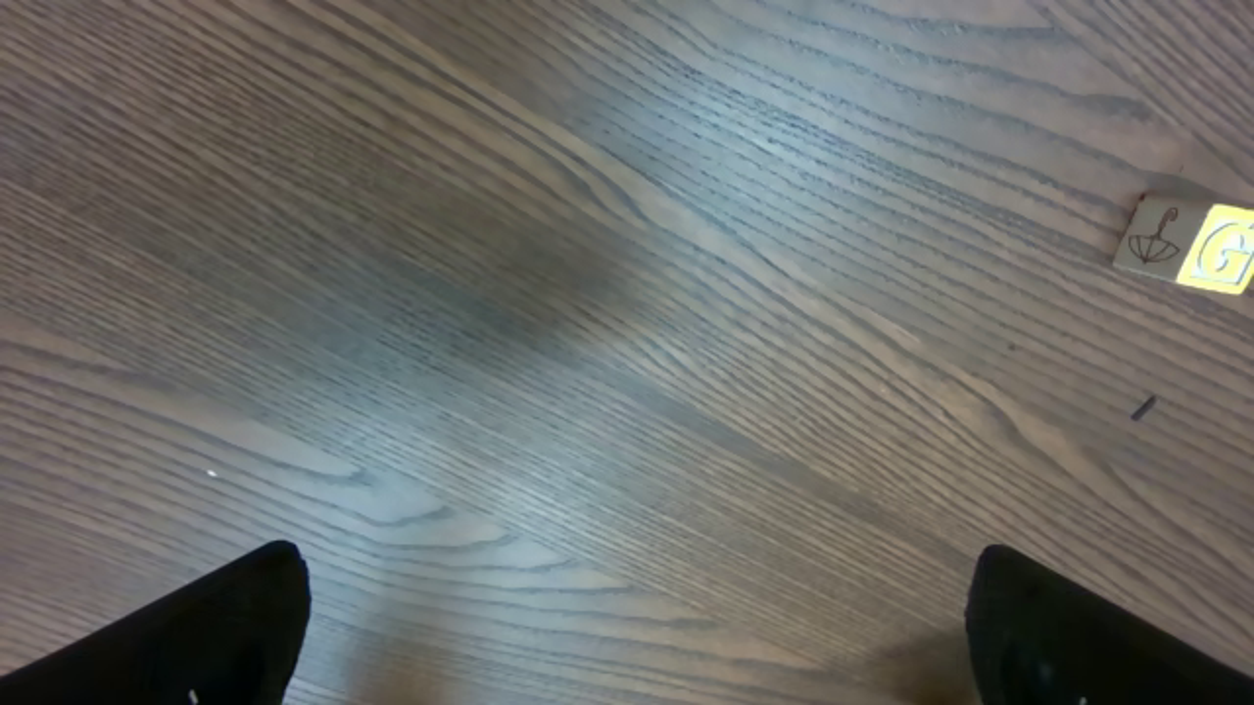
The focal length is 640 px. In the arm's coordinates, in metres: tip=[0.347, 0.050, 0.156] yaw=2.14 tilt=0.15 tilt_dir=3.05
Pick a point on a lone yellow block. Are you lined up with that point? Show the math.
Lone yellow block: at (1196, 243)
Going straight down, the gripper lands at: (588, 303)
Error right in the picture ≈ 0.221 m
Error up in the picture ≈ 0.027 m
Picture right, in the arm's axes = (cos(yaw), sin(yaw)) = (cos(2.14), sin(2.14)) = (-0.539, 0.842)
Picture up, in the arm's axes = (-sin(yaw), cos(yaw)) = (-0.842, -0.539)
Move = error right · picture right + error up · picture up = 0.221 · (-0.539, 0.842) + 0.027 · (-0.842, -0.539) = (-0.142, 0.172) m
Target = tip + move = (0.347, 0.050) + (-0.142, 0.172) = (0.205, 0.222) m
Length of the move = √((-0.142)² + 0.172²) = 0.223 m
Lined up (within 0.02 m)? 0.223 ≥ 0.02, so no
